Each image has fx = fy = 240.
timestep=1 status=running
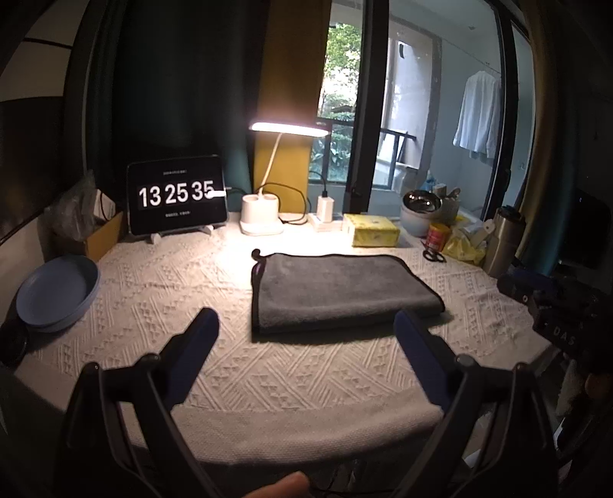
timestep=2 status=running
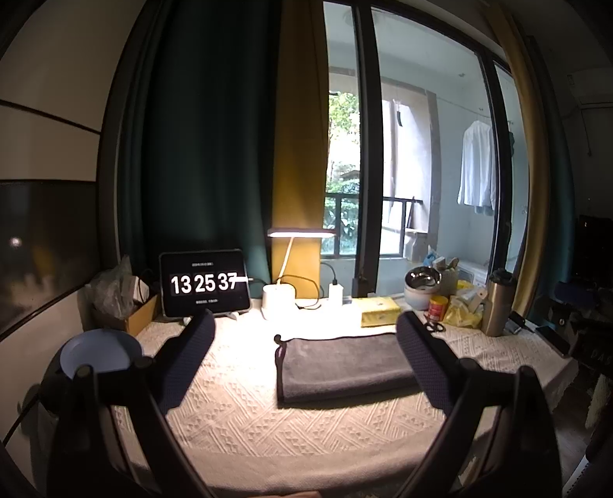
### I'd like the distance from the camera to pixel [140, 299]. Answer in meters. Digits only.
0.465

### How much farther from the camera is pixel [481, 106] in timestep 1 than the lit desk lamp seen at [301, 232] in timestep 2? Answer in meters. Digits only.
0.745

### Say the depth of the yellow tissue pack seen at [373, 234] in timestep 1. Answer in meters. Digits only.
0.533

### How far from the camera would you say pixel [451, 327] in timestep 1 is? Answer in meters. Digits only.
0.311

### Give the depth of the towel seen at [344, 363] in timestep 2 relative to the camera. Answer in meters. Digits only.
0.443

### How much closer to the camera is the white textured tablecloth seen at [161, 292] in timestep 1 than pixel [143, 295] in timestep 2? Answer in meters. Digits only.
0.155

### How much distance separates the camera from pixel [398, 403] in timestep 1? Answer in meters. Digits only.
0.203

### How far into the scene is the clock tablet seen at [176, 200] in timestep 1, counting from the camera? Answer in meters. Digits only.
0.494

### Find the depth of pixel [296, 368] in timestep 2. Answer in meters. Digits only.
0.423

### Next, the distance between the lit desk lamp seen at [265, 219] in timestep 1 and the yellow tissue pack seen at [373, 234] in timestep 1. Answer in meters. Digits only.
0.268

